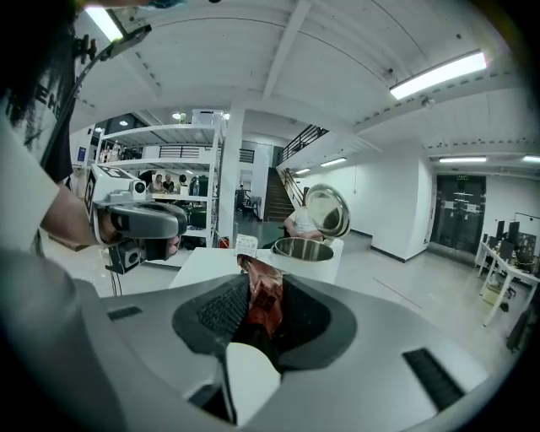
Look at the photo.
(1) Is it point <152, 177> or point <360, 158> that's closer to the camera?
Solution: point <152, 177>
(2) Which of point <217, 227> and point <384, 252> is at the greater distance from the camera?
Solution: point <384, 252>
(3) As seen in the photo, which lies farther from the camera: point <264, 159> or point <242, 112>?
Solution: point <264, 159>
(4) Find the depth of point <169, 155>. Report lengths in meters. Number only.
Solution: 6.03
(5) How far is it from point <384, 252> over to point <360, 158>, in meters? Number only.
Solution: 2.85
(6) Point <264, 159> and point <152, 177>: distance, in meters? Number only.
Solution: 3.46
